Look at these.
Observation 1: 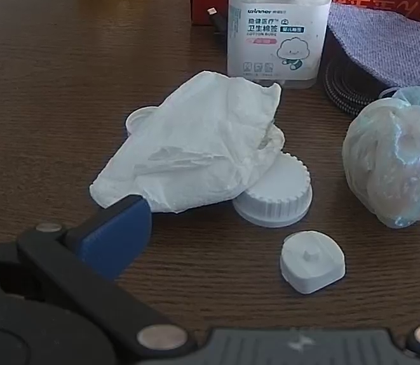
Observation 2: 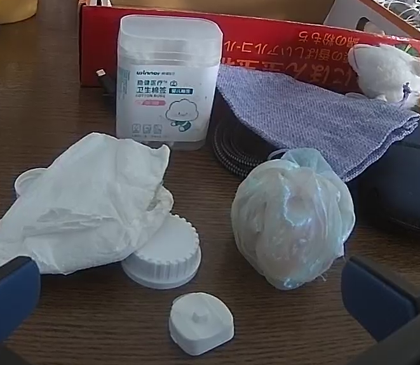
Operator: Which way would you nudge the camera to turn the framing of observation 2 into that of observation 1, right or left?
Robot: Left
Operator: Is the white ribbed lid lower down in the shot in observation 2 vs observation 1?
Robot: Yes
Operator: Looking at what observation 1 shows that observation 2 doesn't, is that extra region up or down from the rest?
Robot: Down
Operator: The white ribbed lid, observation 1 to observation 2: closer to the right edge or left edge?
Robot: Left edge
